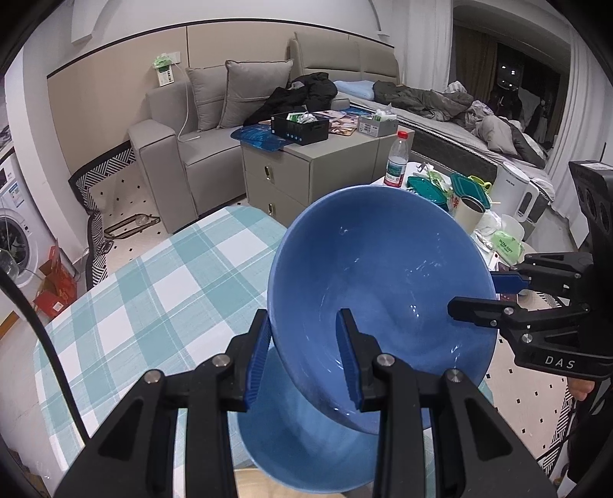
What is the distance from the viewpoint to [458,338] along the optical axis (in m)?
0.15

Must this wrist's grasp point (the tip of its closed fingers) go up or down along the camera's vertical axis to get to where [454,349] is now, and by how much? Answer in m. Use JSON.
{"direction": "down", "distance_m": 0.041}

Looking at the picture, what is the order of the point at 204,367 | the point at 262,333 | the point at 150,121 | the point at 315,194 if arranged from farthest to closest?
the point at 150,121
the point at 315,194
the point at 262,333
the point at 204,367

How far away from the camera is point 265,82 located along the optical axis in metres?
1.11

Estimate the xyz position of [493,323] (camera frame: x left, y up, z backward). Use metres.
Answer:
(-0.123, -0.045, -0.112)

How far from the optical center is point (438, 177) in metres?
0.85

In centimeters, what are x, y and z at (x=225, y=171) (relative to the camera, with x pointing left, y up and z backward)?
(39.9, 41.7, -108.5)

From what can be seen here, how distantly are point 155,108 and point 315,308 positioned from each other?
1643mm

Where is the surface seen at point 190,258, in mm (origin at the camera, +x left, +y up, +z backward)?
(224, -7, -420)

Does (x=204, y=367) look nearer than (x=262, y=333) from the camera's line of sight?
Yes

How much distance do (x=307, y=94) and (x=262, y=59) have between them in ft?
2.22

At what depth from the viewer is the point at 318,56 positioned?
1552mm

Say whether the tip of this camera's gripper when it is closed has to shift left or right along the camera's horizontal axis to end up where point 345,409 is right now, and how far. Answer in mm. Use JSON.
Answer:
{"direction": "right", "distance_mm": 22}

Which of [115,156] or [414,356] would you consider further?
[115,156]

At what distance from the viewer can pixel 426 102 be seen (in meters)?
1.45

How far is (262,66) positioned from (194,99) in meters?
0.47

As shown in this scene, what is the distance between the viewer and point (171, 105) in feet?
3.66

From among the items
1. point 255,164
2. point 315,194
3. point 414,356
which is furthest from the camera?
point 255,164

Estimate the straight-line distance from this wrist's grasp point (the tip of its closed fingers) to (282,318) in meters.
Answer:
0.01

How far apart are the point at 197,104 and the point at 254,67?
0.43 m

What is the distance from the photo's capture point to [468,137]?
1.16 m

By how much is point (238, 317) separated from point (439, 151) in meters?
1.49

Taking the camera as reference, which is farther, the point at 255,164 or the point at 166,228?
the point at 166,228

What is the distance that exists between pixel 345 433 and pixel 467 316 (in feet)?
0.69

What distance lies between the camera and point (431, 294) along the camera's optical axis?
181 millimetres

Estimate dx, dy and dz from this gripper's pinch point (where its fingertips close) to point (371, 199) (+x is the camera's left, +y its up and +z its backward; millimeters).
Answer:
(-50, 77, -41)

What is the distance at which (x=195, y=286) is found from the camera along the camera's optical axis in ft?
1.23
